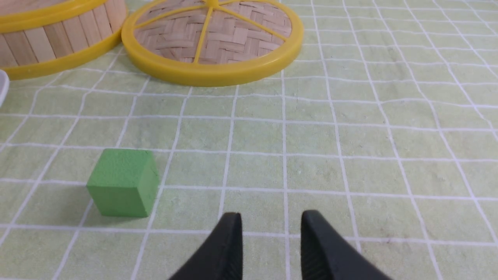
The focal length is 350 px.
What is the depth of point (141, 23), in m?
0.429
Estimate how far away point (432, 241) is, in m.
0.242
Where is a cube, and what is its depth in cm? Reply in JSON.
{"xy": [122, 183], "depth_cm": 23.1}
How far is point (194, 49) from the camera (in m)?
0.381
